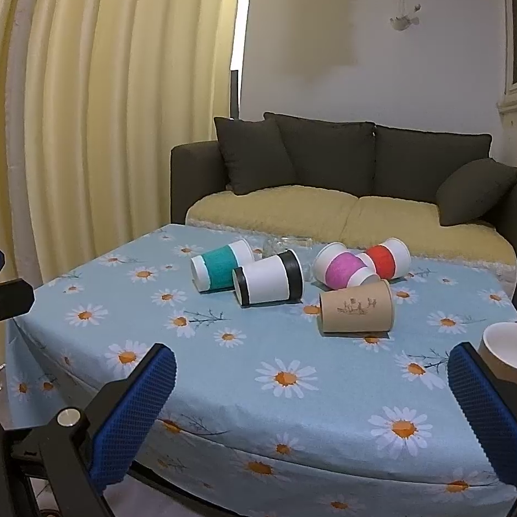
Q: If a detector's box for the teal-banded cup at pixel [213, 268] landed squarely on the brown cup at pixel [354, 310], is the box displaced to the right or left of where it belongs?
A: Right
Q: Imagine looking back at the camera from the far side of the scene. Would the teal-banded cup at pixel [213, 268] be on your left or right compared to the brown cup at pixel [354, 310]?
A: Right
